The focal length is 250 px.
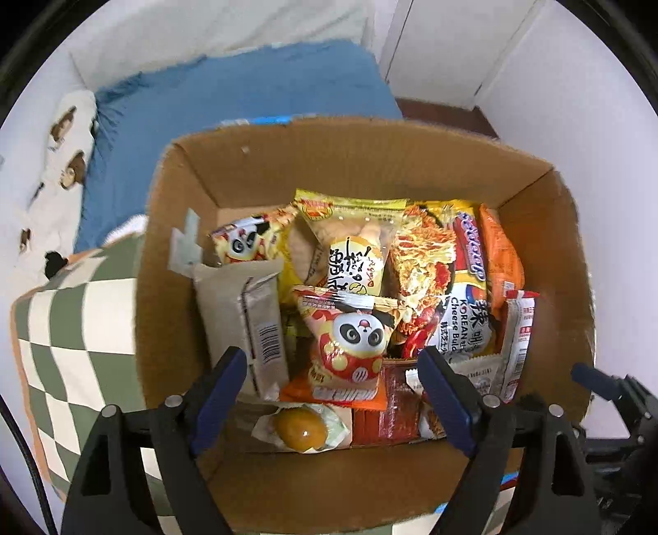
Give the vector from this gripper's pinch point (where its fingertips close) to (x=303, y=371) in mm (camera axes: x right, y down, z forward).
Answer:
(-20, 34, 48)

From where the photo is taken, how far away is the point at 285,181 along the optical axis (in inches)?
7.69

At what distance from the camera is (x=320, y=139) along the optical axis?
0.152 meters

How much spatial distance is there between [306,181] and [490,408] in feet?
0.647

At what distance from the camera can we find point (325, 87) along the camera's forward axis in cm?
75.2

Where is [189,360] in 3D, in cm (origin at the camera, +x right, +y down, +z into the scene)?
(-10.3, 6.0, 15.6)

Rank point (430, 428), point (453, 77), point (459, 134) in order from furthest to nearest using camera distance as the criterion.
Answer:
point (453, 77)
point (430, 428)
point (459, 134)

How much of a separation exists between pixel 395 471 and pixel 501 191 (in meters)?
0.288

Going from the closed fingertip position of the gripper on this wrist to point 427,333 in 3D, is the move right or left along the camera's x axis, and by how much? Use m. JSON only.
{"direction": "right", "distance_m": 0.080}

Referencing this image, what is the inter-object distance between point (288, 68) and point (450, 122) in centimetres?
131.7

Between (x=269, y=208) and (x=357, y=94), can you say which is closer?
(x=269, y=208)

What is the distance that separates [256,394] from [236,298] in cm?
7.1

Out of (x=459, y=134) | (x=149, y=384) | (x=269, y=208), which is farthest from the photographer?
(x=269, y=208)

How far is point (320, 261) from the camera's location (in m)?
0.185

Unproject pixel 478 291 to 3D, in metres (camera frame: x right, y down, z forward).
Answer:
(0.128, 0.011, 0.193)

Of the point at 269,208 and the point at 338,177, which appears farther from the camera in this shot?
the point at 269,208

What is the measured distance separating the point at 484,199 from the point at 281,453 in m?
0.336

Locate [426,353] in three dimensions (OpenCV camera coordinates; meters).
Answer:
(0.042, 0.033, 0.102)

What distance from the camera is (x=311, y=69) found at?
0.769m

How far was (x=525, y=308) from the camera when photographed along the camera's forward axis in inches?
7.85

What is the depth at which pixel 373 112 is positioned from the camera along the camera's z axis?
0.749 m

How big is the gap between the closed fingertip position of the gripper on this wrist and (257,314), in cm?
5.9

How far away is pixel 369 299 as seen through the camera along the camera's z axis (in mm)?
177

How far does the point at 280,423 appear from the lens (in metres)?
0.178

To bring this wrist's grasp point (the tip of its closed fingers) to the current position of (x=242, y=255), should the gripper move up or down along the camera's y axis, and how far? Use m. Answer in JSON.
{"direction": "up", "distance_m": 0.053}

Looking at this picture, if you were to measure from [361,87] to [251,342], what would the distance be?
1.005 metres

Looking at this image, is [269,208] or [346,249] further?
[269,208]
